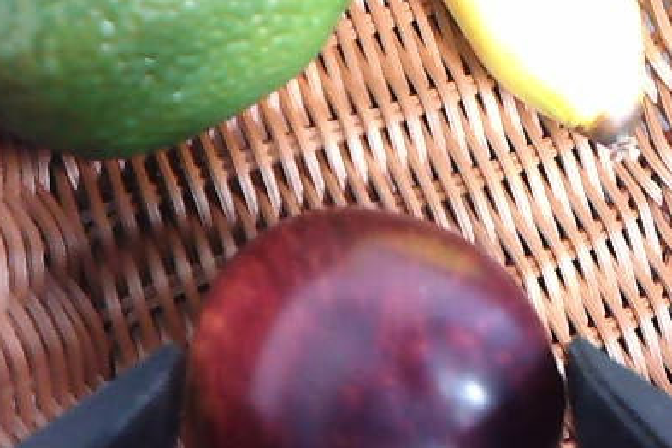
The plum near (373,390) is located 0.015 metres from the end effector's fingertips.
